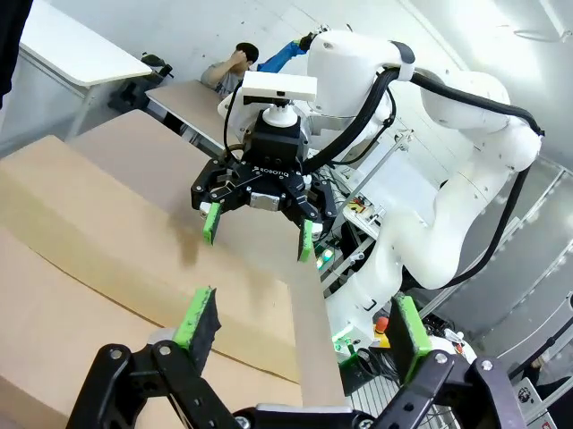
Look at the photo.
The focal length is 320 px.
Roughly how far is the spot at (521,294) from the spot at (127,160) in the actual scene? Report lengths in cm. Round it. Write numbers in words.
two hundred ninety-six centimetres
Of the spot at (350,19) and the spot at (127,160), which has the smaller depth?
the spot at (127,160)
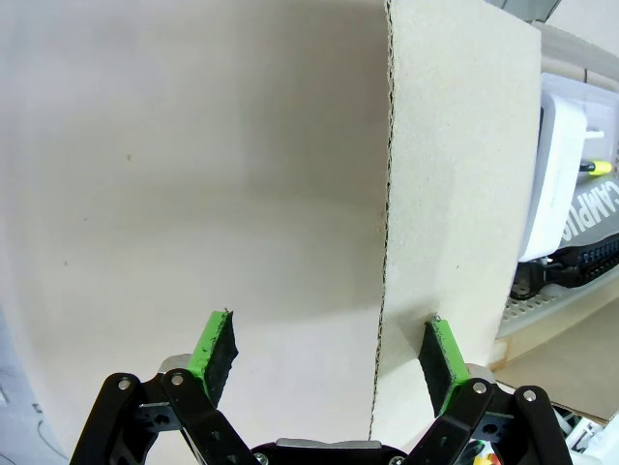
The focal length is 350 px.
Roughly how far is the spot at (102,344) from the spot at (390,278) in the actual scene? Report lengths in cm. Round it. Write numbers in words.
twenty-six centimetres
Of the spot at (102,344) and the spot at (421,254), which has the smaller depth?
the spot at (421,254)
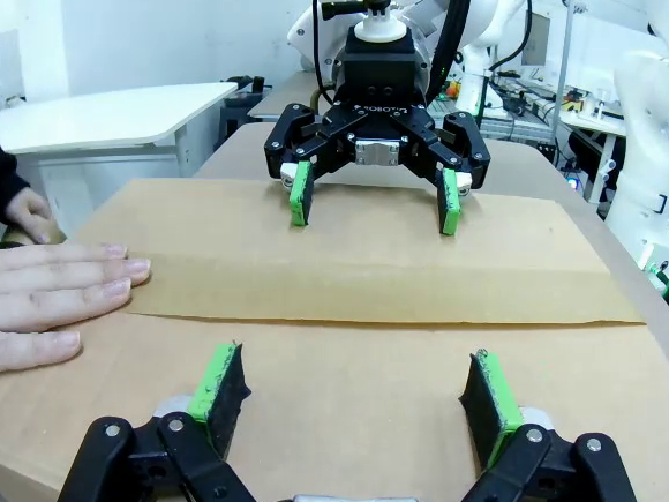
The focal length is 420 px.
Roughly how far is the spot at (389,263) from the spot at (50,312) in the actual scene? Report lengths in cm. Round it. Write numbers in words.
seventeen centimetres
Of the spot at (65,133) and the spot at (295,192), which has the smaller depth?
the spot at (295,192)
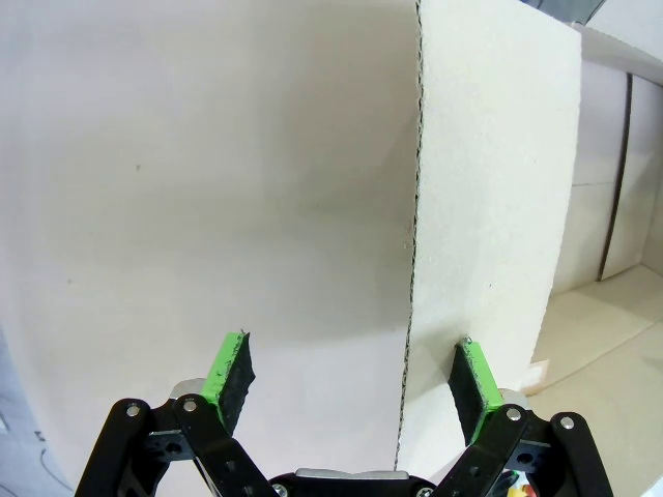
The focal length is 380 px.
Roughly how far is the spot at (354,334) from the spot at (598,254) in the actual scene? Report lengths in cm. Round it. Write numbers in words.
thirty centimetres
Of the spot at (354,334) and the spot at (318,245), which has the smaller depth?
the spot at (318,245)
